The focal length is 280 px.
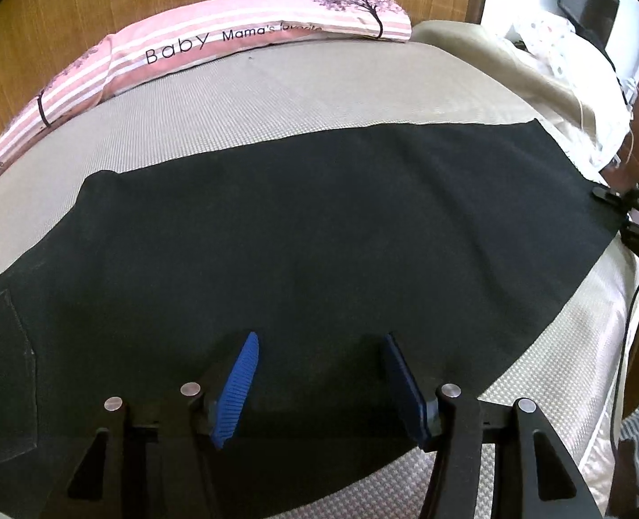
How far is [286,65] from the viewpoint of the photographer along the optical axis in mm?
296

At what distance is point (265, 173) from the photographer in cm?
17.4

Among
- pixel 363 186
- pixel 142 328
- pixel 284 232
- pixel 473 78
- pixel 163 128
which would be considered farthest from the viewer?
pixel 473 78

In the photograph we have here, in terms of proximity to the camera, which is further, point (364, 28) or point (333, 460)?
point (364, 28)

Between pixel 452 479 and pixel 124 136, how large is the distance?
33.9 centimetres

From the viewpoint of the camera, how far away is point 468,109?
0.27 meters

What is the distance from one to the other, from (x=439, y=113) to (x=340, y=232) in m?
0.21

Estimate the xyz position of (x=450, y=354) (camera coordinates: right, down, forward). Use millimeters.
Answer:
(65, 47, 120)

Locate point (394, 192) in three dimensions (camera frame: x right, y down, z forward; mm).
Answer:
(49, -44, 173)

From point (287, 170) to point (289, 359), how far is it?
0.396 feet

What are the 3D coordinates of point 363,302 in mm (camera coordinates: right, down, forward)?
(22, 21, 132)

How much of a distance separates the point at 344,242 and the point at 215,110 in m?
0.20

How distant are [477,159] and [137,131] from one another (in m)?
0.33

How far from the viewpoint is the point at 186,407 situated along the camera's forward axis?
0.210 ft

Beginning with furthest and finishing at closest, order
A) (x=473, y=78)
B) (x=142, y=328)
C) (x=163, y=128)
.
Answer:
(x=473, y=78) → (x=163, y=128) → (x=142, y=328)

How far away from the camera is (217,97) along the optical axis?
245mm

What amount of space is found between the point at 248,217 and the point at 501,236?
167 mm

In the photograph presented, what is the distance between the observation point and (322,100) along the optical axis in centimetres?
24.2

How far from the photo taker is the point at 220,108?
231 millimetres

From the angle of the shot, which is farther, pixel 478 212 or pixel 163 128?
pixel 163 128

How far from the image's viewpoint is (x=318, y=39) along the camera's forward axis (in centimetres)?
36.5

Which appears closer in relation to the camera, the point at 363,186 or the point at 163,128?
the point at 363,186

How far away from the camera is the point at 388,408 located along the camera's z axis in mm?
106
